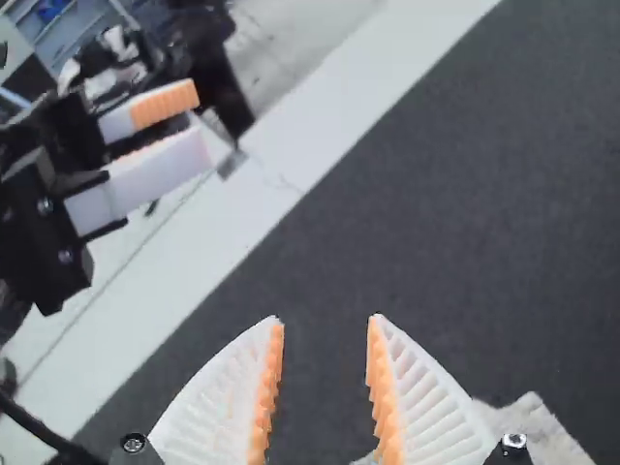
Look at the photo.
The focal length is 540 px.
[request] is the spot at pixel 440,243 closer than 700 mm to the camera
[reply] yes
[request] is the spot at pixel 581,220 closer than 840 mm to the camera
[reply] yes
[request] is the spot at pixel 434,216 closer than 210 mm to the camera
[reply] no
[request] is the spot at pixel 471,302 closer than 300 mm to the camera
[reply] no
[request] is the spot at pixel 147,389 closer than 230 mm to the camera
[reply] no
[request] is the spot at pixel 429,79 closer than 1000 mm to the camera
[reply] yes
